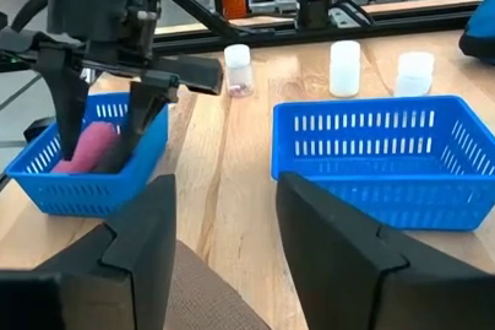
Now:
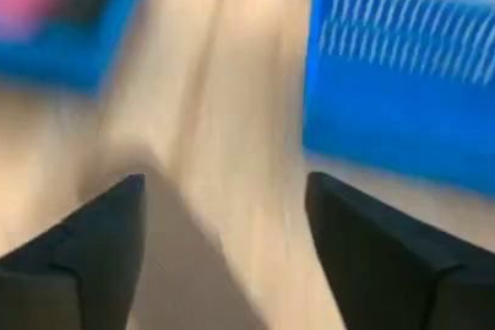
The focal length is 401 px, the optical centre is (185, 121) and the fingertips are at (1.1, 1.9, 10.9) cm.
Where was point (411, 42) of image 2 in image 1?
[356, 137]
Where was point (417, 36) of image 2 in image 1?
[359, 132]
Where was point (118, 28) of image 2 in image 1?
[149, 169]
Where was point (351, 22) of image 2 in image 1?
[309, 134]
